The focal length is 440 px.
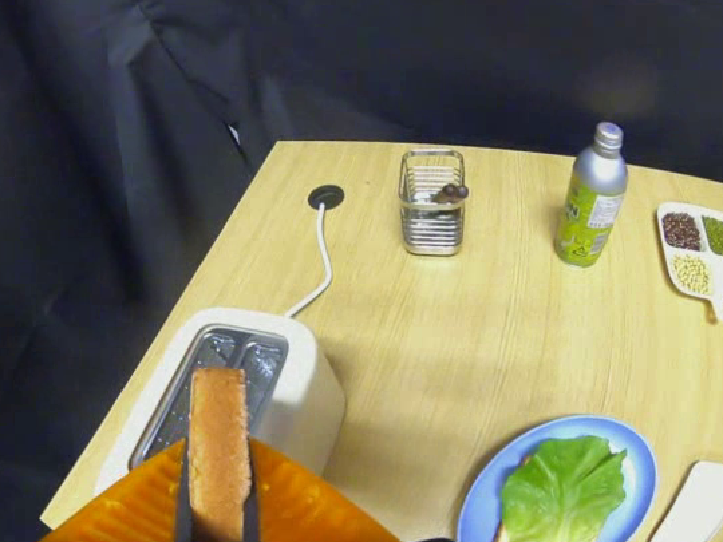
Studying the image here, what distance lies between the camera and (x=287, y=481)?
110 millimetres

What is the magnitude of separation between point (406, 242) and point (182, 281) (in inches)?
26.08

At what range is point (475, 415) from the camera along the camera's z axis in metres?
0.413

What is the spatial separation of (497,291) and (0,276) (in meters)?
0.793

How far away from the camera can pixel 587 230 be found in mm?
447

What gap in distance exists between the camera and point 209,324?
335 mm

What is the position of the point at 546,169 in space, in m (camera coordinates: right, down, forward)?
(0.296, -0.170, 0.620)

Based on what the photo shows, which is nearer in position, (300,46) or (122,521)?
(122,521)

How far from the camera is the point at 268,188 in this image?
2.299 ft

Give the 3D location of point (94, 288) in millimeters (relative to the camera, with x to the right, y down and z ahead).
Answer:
(-544, 43, 783)

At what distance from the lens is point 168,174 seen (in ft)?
2.975

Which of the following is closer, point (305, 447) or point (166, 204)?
point (305, 447)

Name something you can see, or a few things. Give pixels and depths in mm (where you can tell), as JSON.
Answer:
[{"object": "white toaster", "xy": [312, 416], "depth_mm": 311}, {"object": "blue plate", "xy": [484, 518], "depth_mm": 327}, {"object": "leafy greens", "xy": [561, 498]}, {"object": "table", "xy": [461, 347], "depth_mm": 467}, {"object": "small white tray", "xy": [694, 514]}]

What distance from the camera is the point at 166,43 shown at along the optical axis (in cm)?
75.5

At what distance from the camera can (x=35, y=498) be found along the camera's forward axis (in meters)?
0.593

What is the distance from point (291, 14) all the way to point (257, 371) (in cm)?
73.5

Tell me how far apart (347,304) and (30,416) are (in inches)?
26.47

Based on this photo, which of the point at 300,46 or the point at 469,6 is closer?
the point at 469,6
